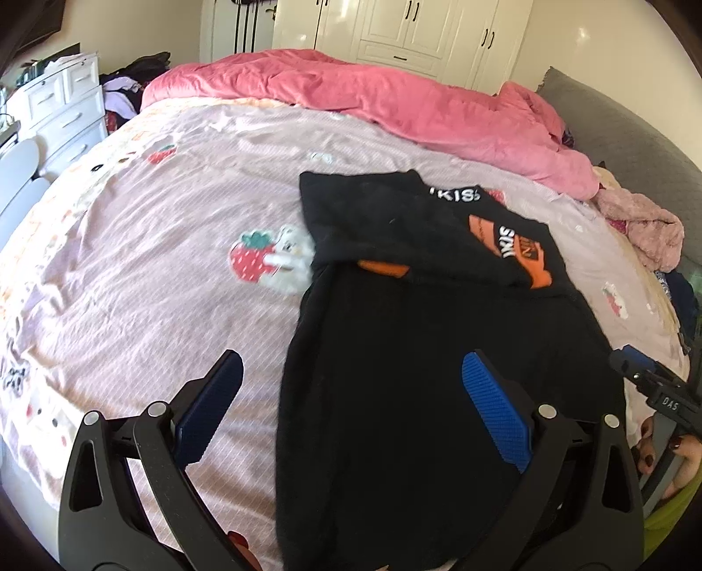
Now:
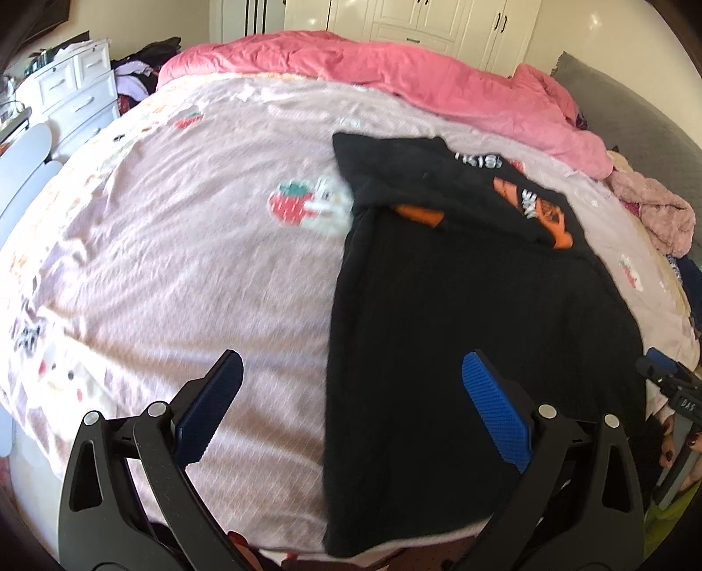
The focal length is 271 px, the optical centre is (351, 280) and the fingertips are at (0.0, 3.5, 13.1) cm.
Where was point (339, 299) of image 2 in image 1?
[288, 371]
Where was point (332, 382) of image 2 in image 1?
[280, 452]
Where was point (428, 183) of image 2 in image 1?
[395, 230]
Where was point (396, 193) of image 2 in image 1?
[357, 246]
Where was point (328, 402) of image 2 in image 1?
[278, 467]
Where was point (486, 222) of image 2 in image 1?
[455, 270]
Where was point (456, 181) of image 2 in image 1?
[426, 224]
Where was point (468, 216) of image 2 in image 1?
[436, 266]
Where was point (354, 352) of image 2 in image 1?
[301, 425]
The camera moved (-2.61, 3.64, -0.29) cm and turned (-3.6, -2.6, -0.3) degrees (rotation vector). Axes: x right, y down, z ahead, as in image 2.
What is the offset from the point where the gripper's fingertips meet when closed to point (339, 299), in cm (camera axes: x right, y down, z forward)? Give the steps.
Same point in image 1: (288, 371)
Lens distortion: too large to triangulate
Depth by eye: about 17.6 cm
Right of the camera = (x - centre x) * depth / focal length = (339 - 351) * 17.6 / 271 = -0.8 cm
Down from the camera = (y - centre y) * depth / focal length = (299 - 280) * 17.6 / 271 = 1.2 cm
Offset = (right, down, depth) - fingertips = (-0.8, 1.2, 17.6) - (0.0, 3.5, 13.1) = (-0.8, -2.3, 4.5) cm
Between the fingers? no
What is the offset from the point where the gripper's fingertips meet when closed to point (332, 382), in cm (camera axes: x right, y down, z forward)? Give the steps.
Same point in image 1: (280, 452)
Lens distortion: too large to triangulate
Depth by eye: about 14.7 cm
Right of the camera: about -1.1 cm
Down from the camera: about 5.9 cm
Offset = (right, down, depth) - fingertips = (-1.1, 5.9, 14.7) - (0.0, 3.5, 13.1) = (-1.1, 2.4, 1.6) cm
Between the fingers? no
